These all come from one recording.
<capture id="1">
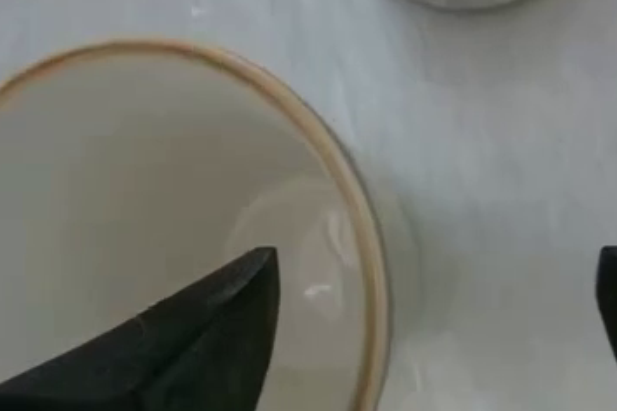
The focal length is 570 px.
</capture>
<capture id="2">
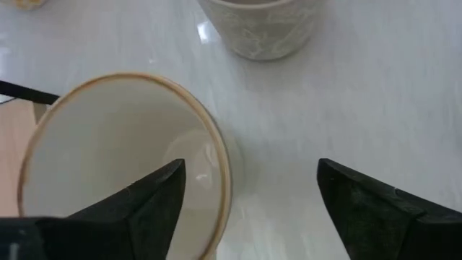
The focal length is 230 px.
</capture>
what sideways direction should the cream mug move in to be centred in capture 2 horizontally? Right
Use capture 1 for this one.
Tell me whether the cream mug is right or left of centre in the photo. Left
